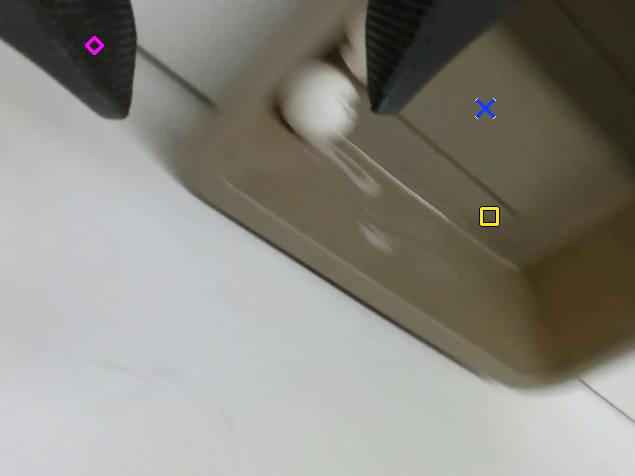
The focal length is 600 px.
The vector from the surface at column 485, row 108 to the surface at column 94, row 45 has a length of 0.302 m.
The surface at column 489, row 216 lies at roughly 0.413 m from the camera.
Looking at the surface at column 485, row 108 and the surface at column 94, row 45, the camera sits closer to the surface at column 94, row 45.
